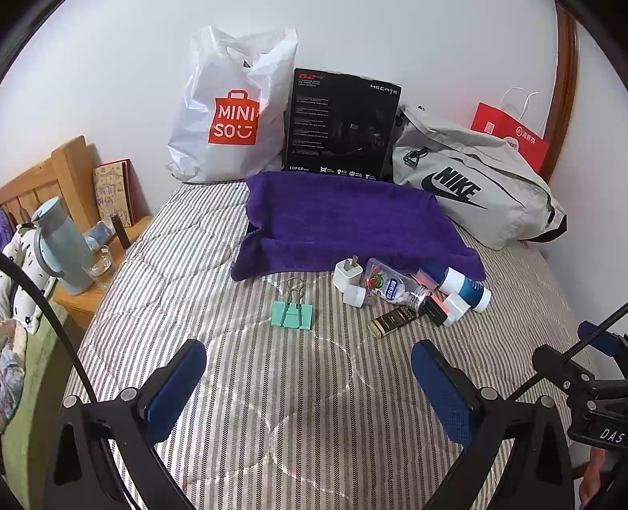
Operator: Tell me the distance between the spot at pixel <250, 373> and the spot at pixel <178, 228>. In metres, please.
Robot: ~0.27 m
Operator: How far into the scene is the spot at pixel <152, 337>, counting from the camera, in metres?
Robot: ~0.21 m
Operator: what is distance of the spot at pixel <176, 192> to the camera
In metres, please.
Robot: ~0.43 m
